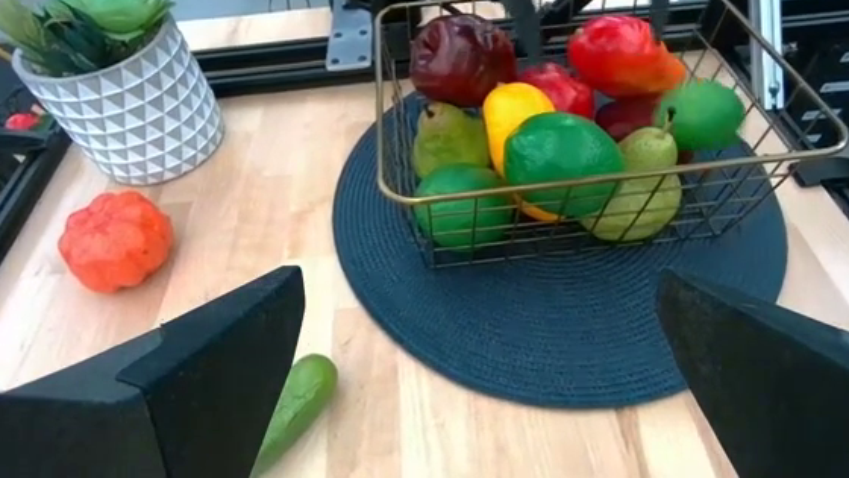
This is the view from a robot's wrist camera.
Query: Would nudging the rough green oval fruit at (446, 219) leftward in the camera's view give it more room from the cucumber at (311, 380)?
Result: no
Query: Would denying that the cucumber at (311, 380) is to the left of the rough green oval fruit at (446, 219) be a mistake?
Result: yes
